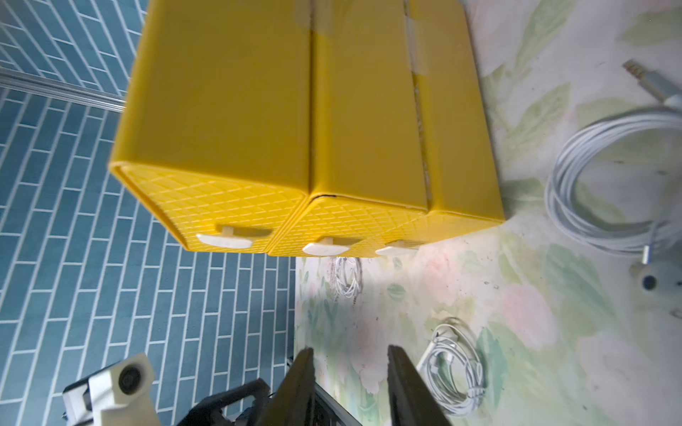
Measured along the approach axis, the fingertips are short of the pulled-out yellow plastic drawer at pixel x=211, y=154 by 0.038 meters.
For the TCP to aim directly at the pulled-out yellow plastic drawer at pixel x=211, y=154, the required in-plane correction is 0.056 meters left and 0.066 meters up.
